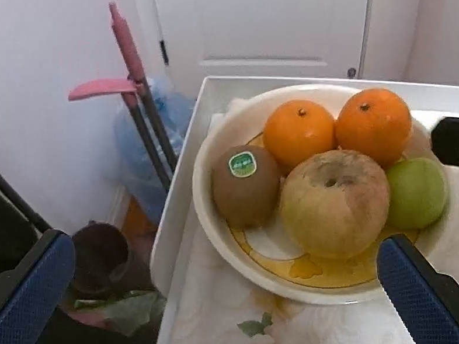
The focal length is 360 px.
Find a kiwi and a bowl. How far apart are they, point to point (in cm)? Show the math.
Kiwi: at (244, 176), depth ≈ 24.6 cm
Bowl: at (267, 257), depth ≈ 23.9 cm
Gap across the image ≈ 5.9 cm
Depth gap = 24.6 − 23.9 = 0.7 cm
Straight-line distance = √(gap across the image² + depth gap²) = √(5.9² + 0.7²) = 5.9 cm
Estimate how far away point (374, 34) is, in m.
1.178
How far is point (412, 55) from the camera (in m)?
1.188
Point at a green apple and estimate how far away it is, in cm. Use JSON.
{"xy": [416, 181], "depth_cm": 21.4}
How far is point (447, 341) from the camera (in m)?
0.061
